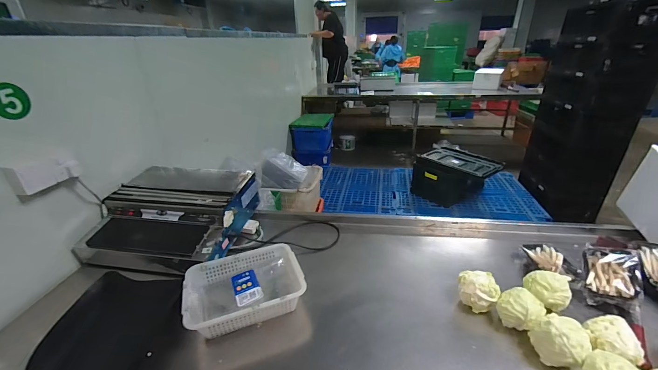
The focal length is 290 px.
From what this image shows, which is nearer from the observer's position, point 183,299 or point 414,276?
point 183,299

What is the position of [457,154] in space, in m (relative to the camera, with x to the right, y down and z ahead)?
(1.175, -0.283, 2.668)

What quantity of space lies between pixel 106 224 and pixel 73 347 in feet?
1.527

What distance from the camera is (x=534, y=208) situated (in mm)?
2444

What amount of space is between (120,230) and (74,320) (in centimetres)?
36.7

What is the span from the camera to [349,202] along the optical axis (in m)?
2.648

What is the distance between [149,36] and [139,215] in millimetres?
808

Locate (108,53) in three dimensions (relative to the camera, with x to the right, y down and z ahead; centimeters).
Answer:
(-84.5, -50.3, 112.1)

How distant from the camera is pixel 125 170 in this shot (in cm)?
118.8

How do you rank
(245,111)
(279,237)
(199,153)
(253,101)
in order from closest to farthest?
1. (279,237)
2. (199,153)
3. (245,111)
4. (253,101)

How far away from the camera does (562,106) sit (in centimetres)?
223.2

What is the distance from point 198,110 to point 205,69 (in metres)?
0.223

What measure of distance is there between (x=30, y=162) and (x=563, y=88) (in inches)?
119.65

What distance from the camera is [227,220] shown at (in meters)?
1.012

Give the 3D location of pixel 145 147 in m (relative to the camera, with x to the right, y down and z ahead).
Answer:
(-0.819, -0.167, 1.304)

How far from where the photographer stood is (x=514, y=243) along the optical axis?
1079 millimetres

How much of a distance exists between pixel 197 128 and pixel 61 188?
76.2 cm

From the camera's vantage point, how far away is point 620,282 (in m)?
0.781

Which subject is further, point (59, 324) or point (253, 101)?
point (253, 101)

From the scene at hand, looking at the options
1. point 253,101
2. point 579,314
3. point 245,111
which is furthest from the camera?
point 253,101

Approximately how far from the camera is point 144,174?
1243 millimetres

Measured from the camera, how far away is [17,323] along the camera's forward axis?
761 mm

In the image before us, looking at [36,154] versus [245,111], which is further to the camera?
[245,111]
